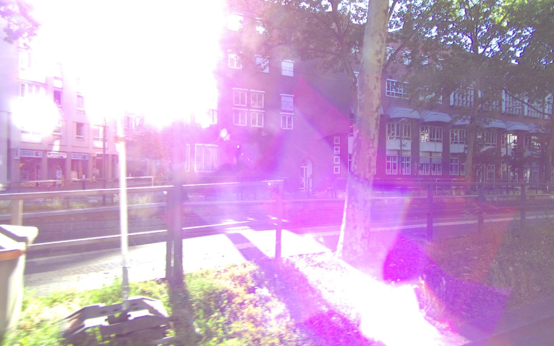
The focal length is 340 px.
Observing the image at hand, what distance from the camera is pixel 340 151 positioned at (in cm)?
3711

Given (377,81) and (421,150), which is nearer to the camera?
(377,81)

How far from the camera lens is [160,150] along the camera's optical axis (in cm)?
4624

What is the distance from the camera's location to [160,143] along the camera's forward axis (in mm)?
46552

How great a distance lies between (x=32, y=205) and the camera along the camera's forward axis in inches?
474

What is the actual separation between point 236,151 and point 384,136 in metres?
18.4

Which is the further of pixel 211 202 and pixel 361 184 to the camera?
pixel 211 202

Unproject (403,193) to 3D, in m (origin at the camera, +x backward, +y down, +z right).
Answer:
(-20.05, 1.09, 7.22)

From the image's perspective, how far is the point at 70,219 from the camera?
1001 cm

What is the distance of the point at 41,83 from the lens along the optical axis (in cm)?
3108

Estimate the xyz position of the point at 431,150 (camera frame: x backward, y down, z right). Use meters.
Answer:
(-44.09, -2.73, 19.42)

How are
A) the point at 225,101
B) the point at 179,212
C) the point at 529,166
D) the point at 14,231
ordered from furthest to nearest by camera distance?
the point at 529,166 → the point at 225,101 → the point at 14,231 → the point at 179,212

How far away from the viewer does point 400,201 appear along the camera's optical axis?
1778cm

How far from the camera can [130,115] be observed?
176ft

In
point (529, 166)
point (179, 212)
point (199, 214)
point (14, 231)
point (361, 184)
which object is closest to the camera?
point (179, 212)

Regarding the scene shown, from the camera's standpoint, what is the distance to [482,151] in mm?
43035

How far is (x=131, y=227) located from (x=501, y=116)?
184 feet

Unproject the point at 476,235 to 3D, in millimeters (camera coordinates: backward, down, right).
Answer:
(-6567, 1122, 3690)

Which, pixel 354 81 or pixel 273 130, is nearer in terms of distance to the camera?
pixel 354 81

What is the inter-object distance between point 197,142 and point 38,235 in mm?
22477

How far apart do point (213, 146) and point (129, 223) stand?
845 inches

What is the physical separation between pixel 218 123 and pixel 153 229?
23.1 m

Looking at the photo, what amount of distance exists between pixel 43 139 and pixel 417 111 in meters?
41.1
